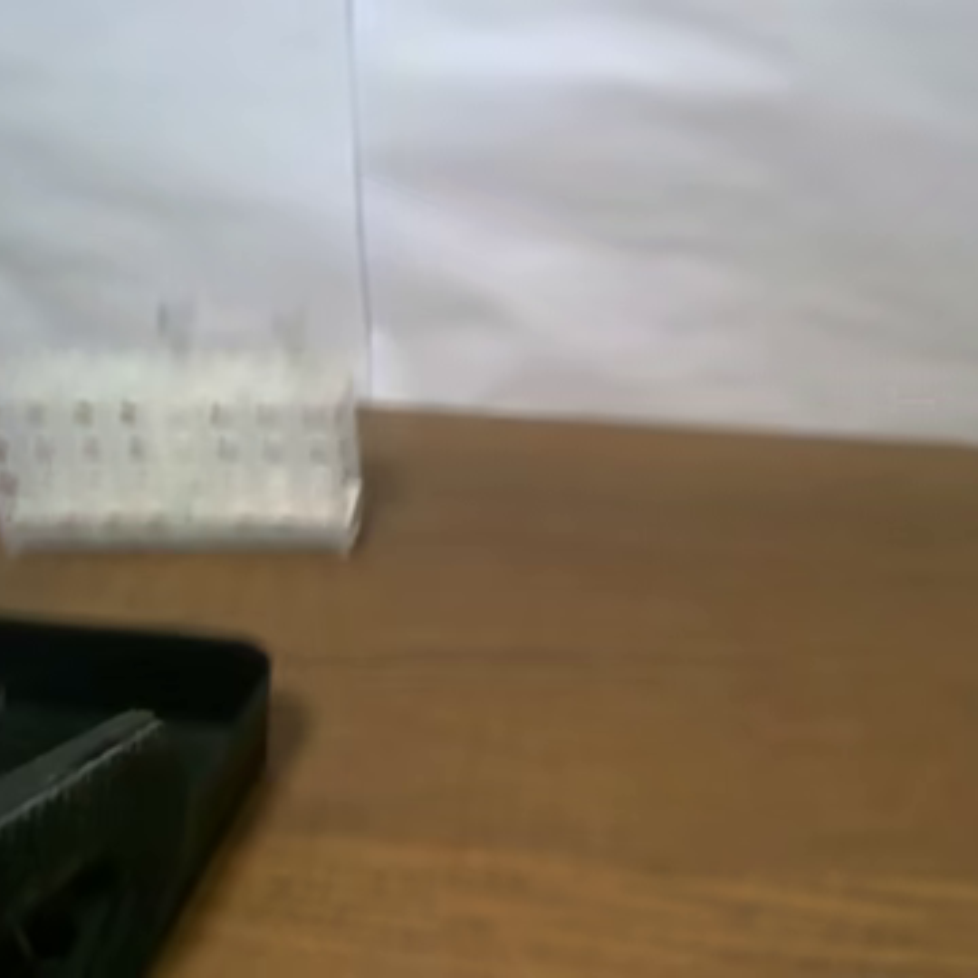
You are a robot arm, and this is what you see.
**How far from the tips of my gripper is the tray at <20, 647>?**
34 centimeters

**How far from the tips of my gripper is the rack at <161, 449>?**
42 centimeters

